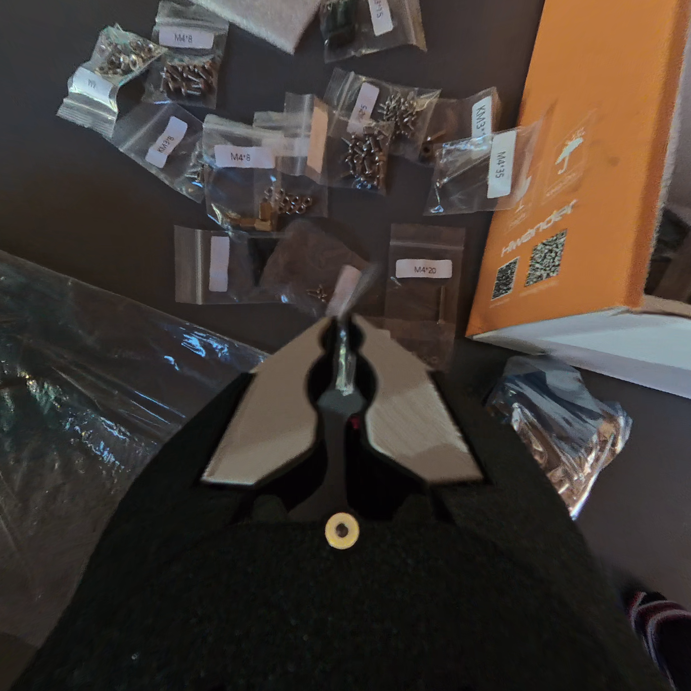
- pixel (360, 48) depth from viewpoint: 16.4 cm
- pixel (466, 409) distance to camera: 8.1 cm
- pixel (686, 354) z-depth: 9.2 cm
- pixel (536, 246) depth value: 11.3 cm
